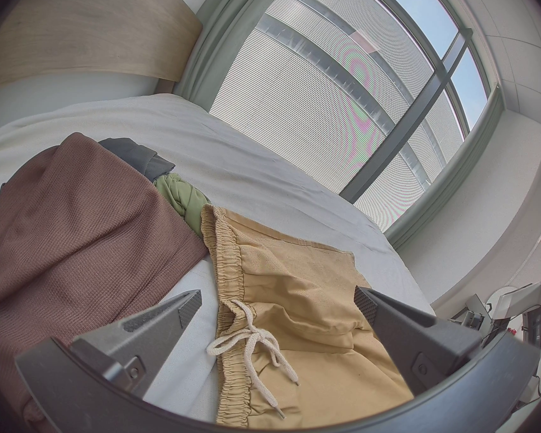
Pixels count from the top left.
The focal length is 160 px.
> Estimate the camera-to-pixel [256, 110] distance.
The range from the camera to pixel [256, 110] is 99.8 cm.
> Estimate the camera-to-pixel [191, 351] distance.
The range from the camera to pixel [191, 351] is 12.0 cm.
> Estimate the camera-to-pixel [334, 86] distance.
The range from the camera to pixel [334, 86] is 92.1 cm.
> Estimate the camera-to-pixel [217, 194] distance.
The range from the camera to pixel [217, 194] is 34.9 cm.
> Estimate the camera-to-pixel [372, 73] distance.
The range from the camera to pixel [372, 73] is 84.3 cm.
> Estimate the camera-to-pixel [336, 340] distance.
The range from the camera to pixel [336, 340] is 20.1 cm.
